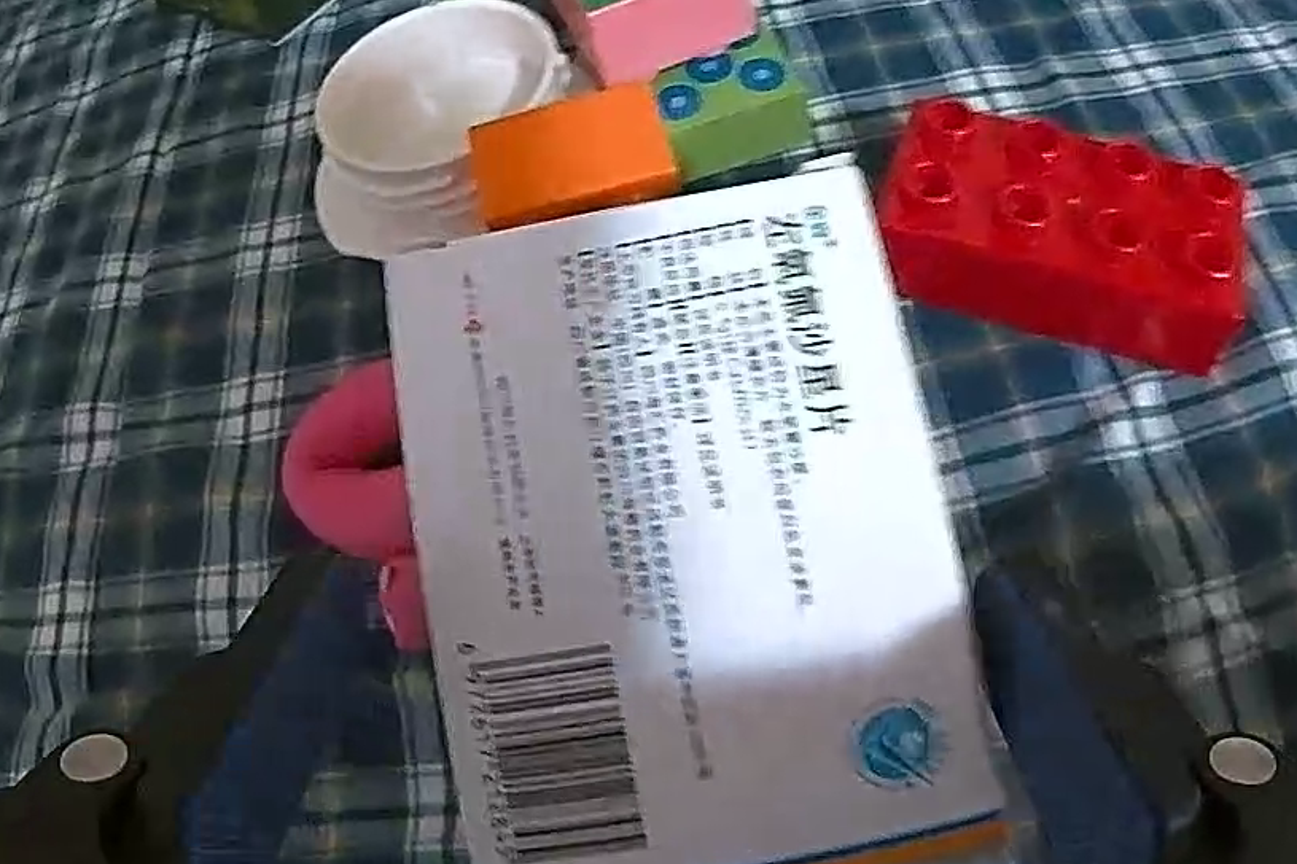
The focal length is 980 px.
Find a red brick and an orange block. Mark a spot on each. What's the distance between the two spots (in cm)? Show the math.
Red brick: at (1074, 229), depth ≈ 14.9 cm
Orange block: at (573, 158), depth ≈ 15.4 cm
Gap in the image plane ≈ 8.2 cm
Depth gap = 15.4 − 14.9 = 0.5 cm
Distance = √(gap in the image plane² + depth gap²) = √(8.2² + 0.5²) = 8.2 cm
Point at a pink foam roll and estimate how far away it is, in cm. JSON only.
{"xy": [350, 476], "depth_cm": 14.2}
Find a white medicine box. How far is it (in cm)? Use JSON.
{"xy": [685, 572], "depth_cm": 10.3}
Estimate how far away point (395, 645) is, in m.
0.138
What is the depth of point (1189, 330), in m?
0.142
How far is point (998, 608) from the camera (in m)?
0.096
